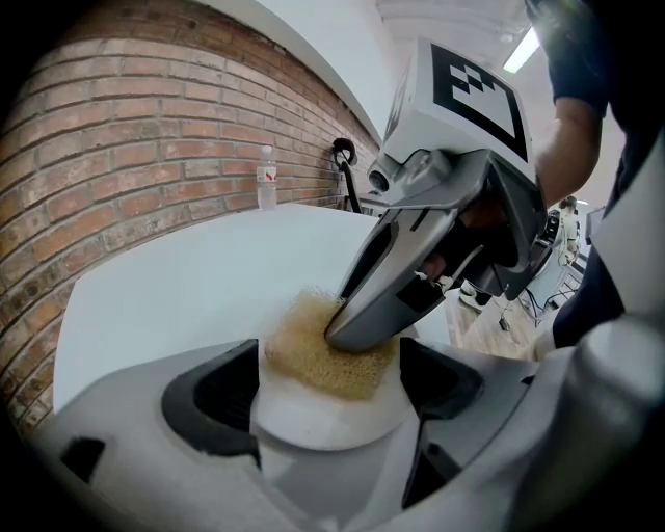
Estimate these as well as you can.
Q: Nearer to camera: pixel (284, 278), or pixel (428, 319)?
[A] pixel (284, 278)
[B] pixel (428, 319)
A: B
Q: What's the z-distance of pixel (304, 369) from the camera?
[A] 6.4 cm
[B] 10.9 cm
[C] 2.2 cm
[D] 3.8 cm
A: B
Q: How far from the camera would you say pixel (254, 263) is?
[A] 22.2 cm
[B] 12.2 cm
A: A
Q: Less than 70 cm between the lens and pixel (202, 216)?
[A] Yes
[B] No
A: A
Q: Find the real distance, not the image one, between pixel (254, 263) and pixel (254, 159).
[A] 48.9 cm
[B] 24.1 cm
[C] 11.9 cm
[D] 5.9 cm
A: A
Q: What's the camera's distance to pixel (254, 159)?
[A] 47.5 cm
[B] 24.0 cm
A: A
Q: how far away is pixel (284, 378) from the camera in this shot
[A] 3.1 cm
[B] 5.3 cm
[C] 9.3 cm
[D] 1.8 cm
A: C
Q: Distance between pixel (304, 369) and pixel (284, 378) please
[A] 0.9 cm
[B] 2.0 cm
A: B
